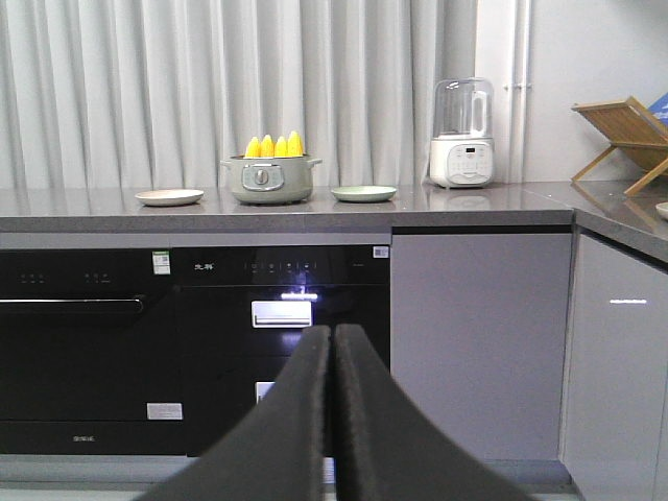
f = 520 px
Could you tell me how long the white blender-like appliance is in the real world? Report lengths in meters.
0.35 metres
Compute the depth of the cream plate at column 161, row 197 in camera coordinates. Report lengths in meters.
1.48 metres
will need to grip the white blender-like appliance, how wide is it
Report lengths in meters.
0.20 metres
